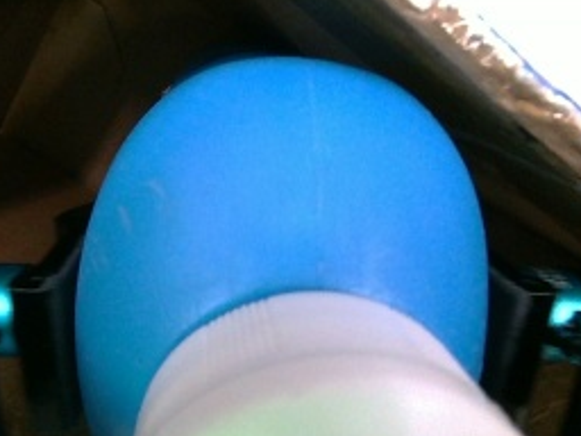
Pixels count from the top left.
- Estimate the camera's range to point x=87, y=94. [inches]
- It's roughly 7.6 in from the lens.
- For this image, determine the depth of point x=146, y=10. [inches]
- I'd say 7.4 in.
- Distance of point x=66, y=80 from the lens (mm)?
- 189 mm or so.
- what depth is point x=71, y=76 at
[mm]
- Point x=71, y=76 sits about 189 mm away.
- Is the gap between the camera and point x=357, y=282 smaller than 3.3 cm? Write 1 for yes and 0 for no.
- 0
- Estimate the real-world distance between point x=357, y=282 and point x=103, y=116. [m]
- Straight line: 0.163 m.
